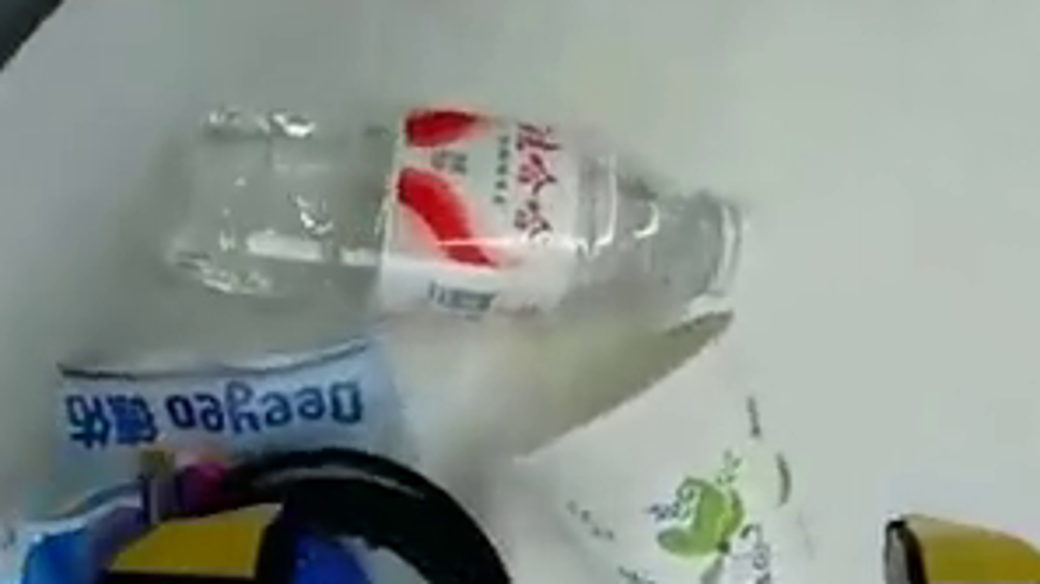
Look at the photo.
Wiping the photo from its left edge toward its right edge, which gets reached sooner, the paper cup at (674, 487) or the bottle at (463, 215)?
The bottle.
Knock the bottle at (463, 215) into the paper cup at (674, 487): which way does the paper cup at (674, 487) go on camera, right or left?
Right.
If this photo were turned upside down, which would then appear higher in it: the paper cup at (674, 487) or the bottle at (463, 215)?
The paper cup.
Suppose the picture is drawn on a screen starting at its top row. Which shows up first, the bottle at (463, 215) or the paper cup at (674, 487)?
The bottle.
